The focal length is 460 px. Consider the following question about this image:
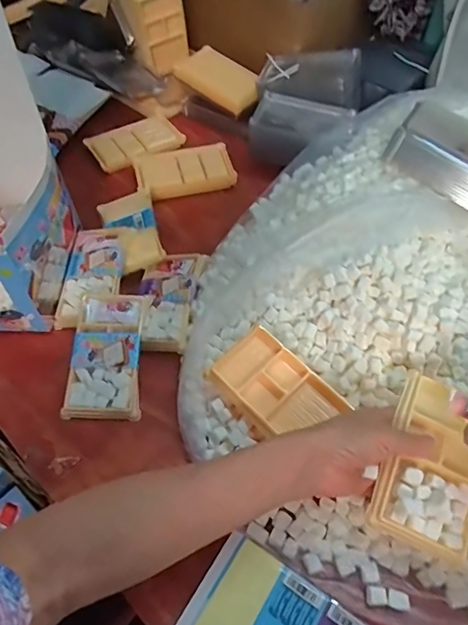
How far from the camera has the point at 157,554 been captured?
0.32m

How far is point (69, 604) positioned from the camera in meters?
0.29

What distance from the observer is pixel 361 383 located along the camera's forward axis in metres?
0.45

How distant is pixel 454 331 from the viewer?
0.44m

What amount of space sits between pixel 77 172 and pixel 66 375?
0.33 meters

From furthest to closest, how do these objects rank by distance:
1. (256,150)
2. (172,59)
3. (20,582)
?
(172,59), (256,150), (20,582)

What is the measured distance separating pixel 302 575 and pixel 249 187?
0.50 meters

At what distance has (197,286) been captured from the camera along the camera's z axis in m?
0.54

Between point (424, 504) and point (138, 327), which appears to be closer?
point (424, 504)

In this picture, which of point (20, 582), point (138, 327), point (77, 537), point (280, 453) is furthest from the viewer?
point (138, 327)

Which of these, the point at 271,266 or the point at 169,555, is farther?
the point at 271,266

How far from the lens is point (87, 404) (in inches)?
18.20

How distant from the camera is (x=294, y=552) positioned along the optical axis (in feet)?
1.27

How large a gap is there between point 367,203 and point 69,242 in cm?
35.3

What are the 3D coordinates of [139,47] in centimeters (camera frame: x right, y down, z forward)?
(-15.8, -44.2, 76.3)

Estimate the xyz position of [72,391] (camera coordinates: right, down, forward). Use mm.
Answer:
(-165, 81, 467)

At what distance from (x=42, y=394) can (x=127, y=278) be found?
0.17 meters

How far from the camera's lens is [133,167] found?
27.21 inches

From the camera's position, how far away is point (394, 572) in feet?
1.25

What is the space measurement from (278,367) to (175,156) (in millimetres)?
407

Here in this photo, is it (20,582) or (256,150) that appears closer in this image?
(20,582)

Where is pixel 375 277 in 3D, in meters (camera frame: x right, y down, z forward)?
(0.148, -0.037, 0.478)

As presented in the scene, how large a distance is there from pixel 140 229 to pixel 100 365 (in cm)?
19.9
